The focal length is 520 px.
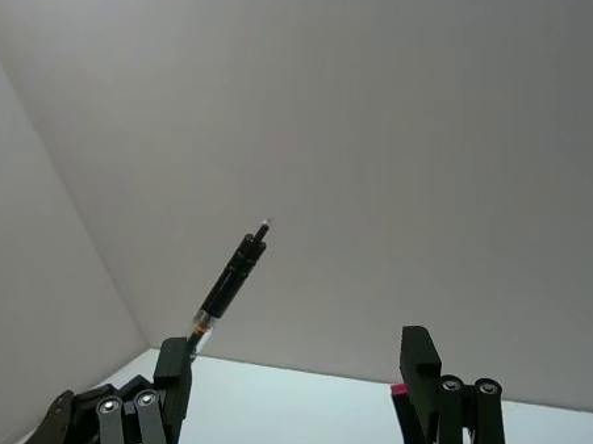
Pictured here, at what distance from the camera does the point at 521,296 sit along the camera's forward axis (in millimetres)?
408

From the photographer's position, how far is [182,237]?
722 mm

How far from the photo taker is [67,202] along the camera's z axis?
93.5 centimetres

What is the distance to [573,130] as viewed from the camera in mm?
322

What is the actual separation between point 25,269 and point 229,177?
1.670 feet

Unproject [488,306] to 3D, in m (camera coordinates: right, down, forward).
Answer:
(0.158, 0.070, 0.434)

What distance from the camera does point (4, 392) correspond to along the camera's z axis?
84.8 cm

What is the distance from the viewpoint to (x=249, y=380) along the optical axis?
2.281 ft

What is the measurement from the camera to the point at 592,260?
0.357 metres

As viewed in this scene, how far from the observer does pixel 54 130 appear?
847 mm

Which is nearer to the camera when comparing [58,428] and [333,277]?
[58,428]

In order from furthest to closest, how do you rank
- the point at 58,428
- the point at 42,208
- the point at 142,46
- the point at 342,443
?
the point at 42,208, the point at 142,46, the point at 342,443, the point at 58,428

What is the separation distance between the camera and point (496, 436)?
141 millimetres

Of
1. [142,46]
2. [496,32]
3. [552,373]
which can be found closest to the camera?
[496,32]

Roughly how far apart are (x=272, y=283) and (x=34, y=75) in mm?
523

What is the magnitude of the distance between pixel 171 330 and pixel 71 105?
16.18 inches

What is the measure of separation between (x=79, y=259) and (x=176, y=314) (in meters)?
0.235

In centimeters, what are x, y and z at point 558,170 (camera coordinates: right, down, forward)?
(17.1, -3.4, 34.1)

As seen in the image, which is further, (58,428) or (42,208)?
(42,208)

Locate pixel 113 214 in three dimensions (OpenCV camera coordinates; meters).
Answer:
(-0.301, -0.012, 0.845)

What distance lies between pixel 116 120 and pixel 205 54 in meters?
0.237

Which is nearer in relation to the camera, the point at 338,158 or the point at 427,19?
the point at 427,19

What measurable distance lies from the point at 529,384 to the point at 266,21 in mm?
381
